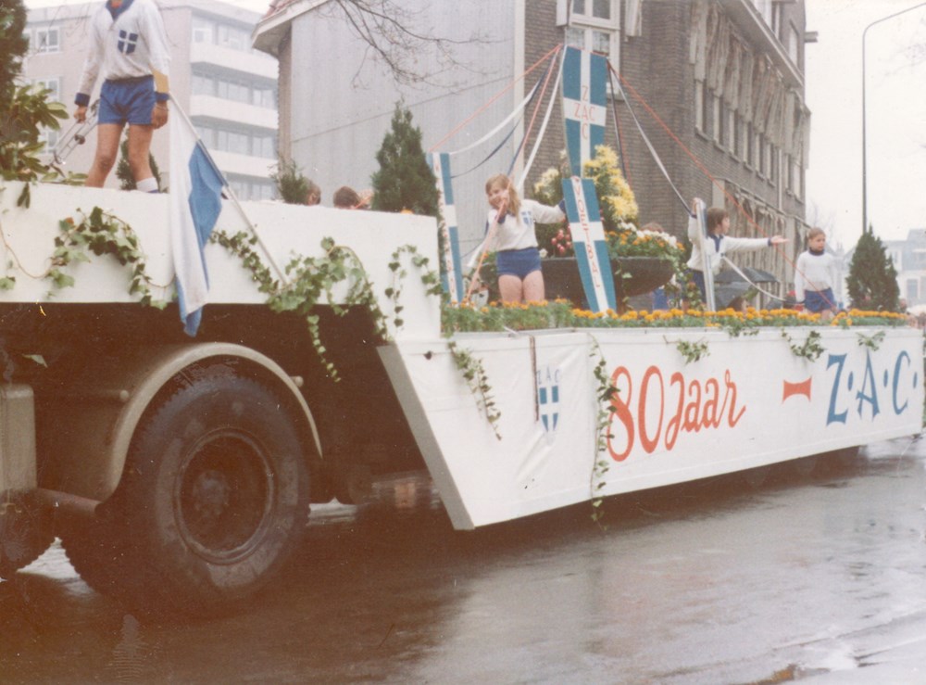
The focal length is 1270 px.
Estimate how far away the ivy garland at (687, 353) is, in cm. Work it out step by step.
Edge pixels: (669, 343), (708, 346)
Real size ≈ 26.9 cm
Size in the image = √((708 − 669)² + (346 − 343)²) = 39 px
Depth = focal length × real size ÷ size in the image = 1270 × 26.9 ÷ 39 = 876.0 cm
